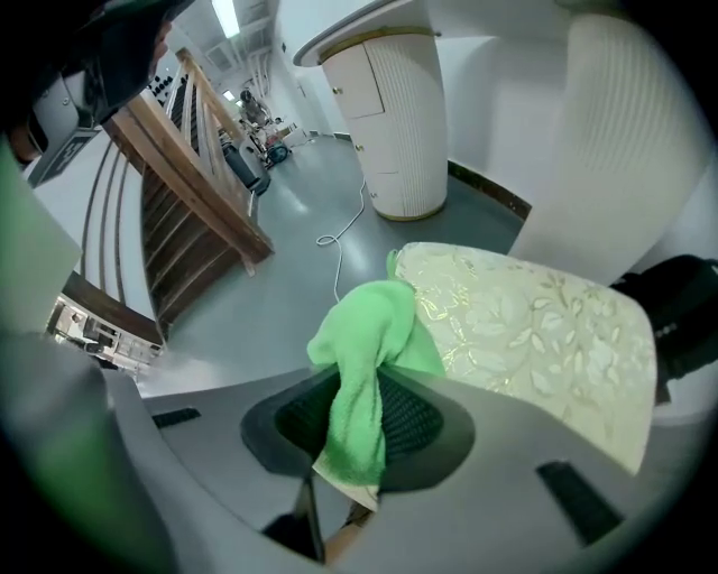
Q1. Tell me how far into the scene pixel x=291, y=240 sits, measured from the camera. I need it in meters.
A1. About 0.974 m from the camera.

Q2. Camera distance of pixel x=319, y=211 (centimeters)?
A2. About 105.2 cm.

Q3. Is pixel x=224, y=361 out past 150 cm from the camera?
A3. No.

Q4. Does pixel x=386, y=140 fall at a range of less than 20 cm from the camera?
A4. No.

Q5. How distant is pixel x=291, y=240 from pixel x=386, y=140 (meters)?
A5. They're about 0.753 m apart.

